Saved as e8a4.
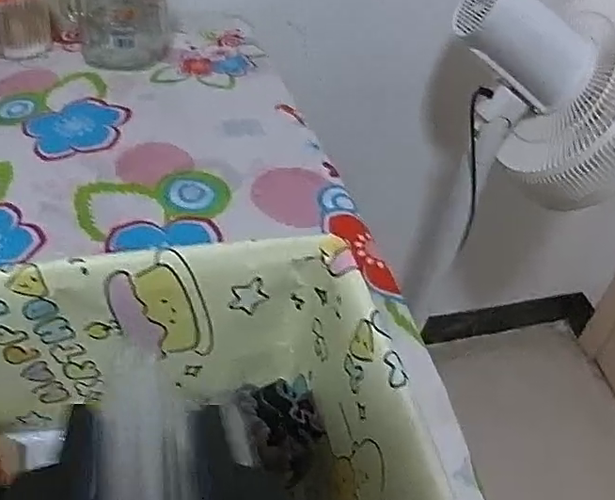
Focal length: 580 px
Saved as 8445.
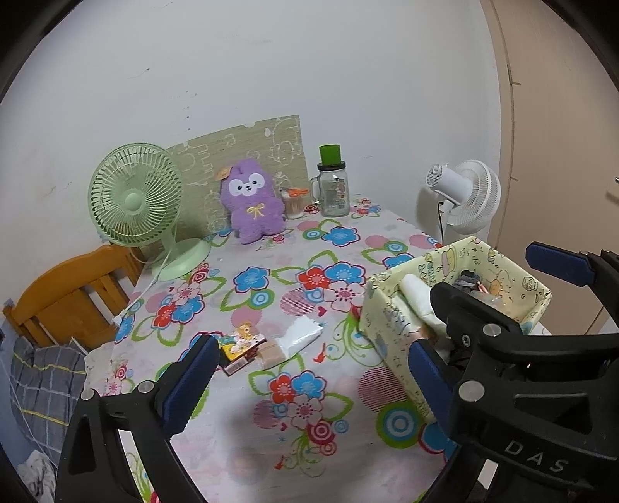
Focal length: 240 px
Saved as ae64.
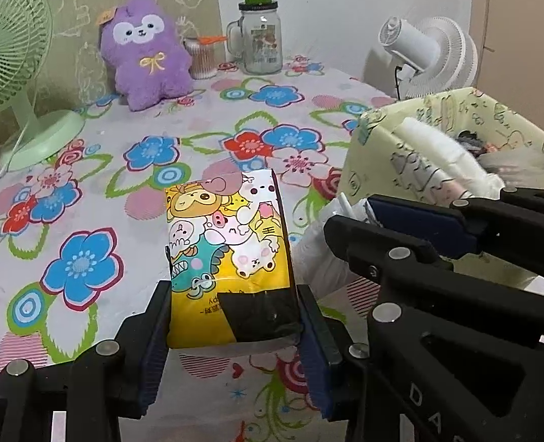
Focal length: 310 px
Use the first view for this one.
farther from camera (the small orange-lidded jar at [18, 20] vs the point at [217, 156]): the small orange-lidded jar at [18, 20]
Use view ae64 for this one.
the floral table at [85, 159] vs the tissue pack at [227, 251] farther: the floral table
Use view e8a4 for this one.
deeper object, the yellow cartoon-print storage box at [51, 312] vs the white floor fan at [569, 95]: the white floor fan
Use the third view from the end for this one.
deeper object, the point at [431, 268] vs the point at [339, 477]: the point at [431, 268]
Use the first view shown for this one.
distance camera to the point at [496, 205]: 100.9 cm
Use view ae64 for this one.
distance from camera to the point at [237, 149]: 36.1 cm
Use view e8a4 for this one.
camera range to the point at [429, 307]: 114.6 cm
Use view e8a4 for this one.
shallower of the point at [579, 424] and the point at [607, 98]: the point at [607, 98]
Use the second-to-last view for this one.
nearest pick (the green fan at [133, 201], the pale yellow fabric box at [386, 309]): the pale yellow fabric box
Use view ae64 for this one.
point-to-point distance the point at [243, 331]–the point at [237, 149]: 29.0 cm
